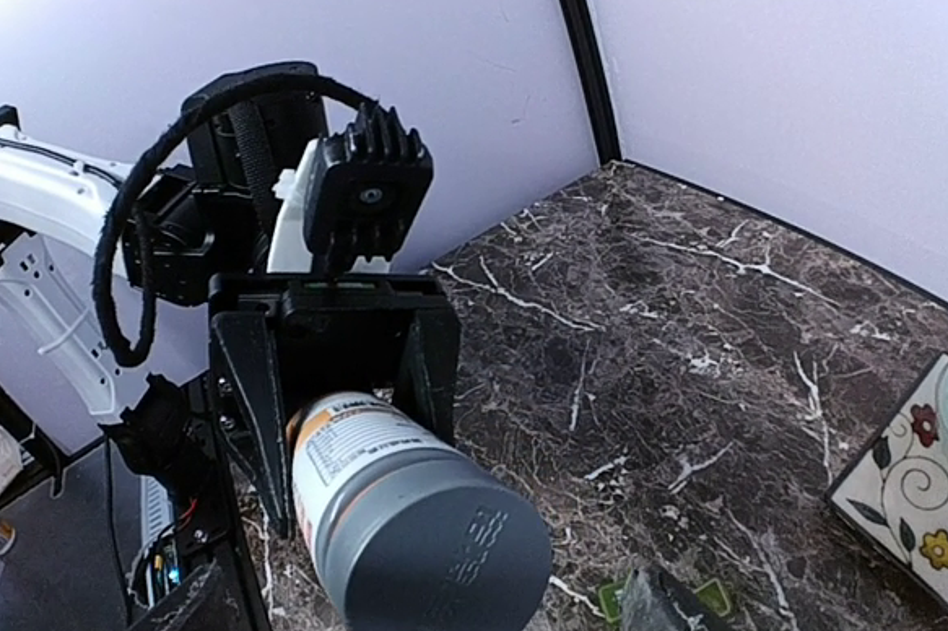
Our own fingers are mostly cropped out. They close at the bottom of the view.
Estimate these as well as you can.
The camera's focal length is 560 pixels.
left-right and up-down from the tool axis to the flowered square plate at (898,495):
35.2 centimetres right, 16.3 centimetres down
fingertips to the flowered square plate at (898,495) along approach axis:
15.4 centimetres
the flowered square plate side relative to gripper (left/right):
right
